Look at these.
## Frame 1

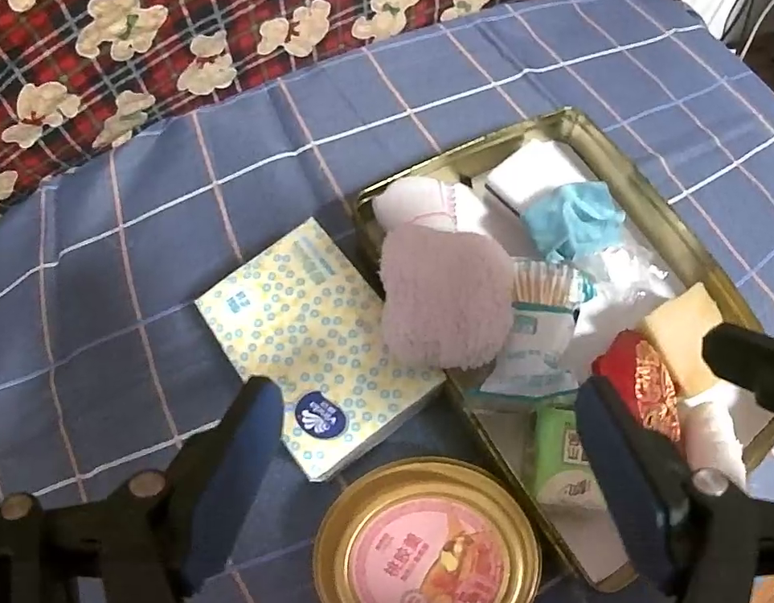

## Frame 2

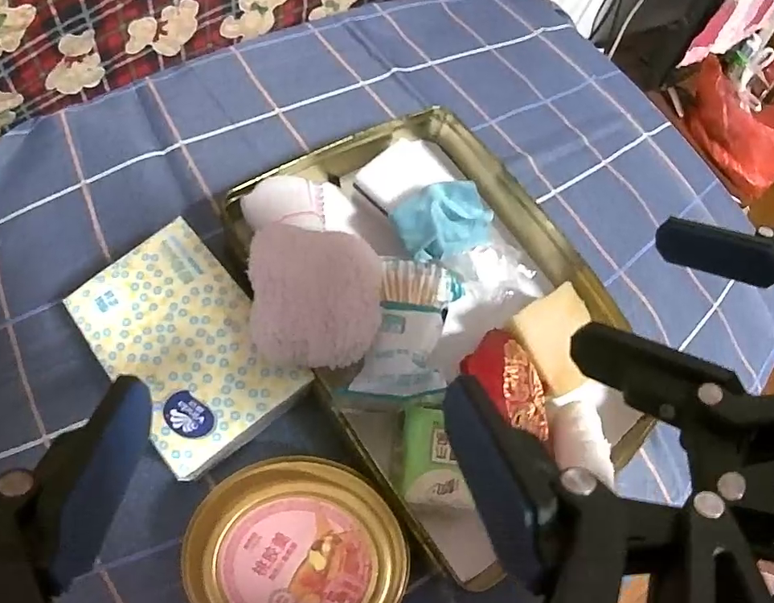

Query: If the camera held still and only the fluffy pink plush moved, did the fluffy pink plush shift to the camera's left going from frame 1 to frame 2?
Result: yes
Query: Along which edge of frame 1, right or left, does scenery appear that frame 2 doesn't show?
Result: left
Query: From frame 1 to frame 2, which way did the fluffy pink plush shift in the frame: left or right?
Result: left
